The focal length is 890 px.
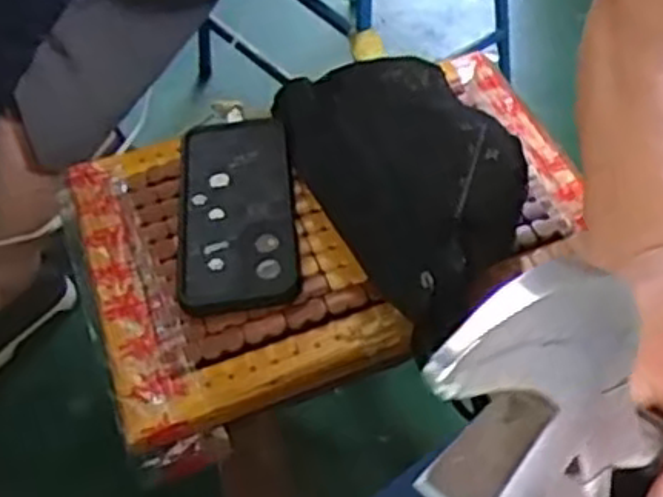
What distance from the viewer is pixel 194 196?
641 mm

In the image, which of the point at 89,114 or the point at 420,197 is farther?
the point at 89,114

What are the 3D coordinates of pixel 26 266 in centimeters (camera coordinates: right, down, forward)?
(-36.8, 2.0, 112.2)

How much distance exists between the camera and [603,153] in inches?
12.05

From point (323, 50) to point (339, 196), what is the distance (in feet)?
3.145

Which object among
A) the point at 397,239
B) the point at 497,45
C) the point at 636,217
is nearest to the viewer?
the point at 636,217

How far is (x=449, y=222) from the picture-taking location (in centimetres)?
53.0

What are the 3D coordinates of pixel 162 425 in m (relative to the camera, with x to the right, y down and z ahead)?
(-0.100, 0.105, 0.549)

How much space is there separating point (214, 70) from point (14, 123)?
0.530 meters

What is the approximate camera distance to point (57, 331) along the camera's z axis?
1180 mm

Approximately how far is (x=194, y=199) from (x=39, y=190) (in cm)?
41.0

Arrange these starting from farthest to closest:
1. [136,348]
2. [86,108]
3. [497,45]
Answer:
[497,45] > [86,108] > [136,348]

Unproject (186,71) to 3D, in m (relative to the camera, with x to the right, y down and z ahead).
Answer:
(-0.223, -0.276, 1.393)

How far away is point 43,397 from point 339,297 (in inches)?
25.68

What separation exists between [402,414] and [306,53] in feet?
2.122

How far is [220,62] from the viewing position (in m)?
1.406

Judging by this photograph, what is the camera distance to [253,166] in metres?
0.657

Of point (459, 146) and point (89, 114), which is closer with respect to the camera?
point (459, 146)

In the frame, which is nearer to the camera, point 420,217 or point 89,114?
point 420,217

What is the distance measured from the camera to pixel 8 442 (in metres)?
1.088

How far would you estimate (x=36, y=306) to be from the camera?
1.184m

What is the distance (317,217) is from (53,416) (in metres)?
0.613

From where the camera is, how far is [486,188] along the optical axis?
55.2 cm
